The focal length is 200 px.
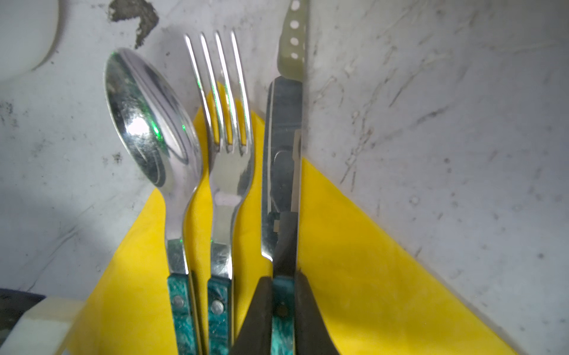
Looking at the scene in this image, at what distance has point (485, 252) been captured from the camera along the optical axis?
7.9cm

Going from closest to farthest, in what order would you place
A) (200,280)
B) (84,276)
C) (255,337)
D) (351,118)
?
(255,337), (351,118), (200,280), (84,276)

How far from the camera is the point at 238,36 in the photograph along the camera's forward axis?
93 millimetres

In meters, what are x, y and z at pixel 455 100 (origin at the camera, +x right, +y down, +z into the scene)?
(0.067, -0.026, 0.076)

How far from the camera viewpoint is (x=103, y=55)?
11.1 centimetres

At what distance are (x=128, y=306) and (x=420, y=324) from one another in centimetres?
16.1

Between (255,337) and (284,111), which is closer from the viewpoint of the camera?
(255,337)

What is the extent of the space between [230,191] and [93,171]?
0.308 feet

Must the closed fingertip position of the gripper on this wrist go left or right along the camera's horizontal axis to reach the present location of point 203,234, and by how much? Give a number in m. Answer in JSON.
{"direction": "left", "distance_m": 0.040}

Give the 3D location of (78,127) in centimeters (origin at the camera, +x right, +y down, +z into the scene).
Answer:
(-12.4, -2.5, 12.2)

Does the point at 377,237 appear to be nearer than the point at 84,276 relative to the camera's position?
Yes

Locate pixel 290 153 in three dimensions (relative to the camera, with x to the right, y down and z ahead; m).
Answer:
(0.004, -0.008, 0.089)

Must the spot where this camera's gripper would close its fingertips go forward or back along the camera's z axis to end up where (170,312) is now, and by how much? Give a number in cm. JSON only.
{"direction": "forward", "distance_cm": 2.3}

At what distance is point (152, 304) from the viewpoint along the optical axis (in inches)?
4.73

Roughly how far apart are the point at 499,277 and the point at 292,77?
11.4cm

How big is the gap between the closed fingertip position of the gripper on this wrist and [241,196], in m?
0.04

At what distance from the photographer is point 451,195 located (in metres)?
0.08

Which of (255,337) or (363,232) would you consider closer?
(255,337)

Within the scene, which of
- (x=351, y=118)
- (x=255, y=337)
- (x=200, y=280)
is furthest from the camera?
(x=200, y=280)

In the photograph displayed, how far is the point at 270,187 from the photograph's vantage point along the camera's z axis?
0.302 feet

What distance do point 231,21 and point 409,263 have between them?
128mm

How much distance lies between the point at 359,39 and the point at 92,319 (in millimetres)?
219

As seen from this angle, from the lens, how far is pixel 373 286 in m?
0.09

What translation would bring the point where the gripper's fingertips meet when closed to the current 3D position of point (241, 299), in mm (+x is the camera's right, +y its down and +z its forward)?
(-20, 11, 9)

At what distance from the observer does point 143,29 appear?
104 mm

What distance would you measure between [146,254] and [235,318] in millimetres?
63

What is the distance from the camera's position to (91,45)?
0.369 feet
